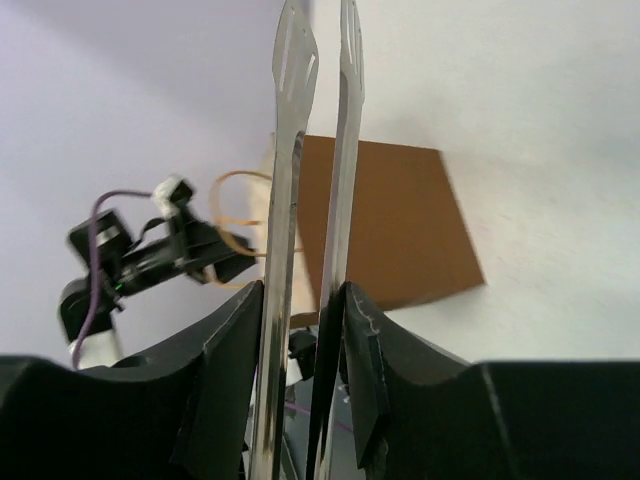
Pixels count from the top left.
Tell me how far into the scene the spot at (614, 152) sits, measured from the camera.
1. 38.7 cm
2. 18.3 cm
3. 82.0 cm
1

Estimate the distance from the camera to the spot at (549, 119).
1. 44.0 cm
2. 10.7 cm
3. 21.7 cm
1

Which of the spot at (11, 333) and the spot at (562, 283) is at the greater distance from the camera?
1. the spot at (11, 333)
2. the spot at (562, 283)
1

